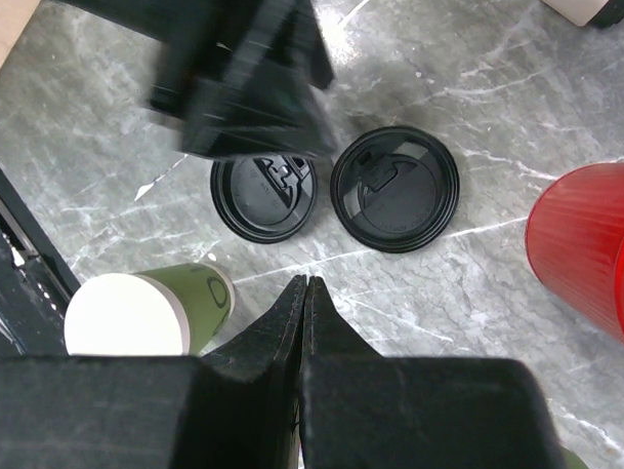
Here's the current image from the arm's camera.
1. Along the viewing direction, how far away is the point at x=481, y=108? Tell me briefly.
Around 29.5 cm.
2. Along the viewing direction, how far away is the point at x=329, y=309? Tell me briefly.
Around 10.8 cm.
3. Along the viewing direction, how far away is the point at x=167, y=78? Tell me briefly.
Around 15.7 cm.
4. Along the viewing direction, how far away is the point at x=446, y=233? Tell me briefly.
Around 31.2 cm.
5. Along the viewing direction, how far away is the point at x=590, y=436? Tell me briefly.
Around 30.7 cm.
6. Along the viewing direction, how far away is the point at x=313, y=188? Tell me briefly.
Around 31.4 cm.
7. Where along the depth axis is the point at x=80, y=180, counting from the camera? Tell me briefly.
It's 38.2 cm away.
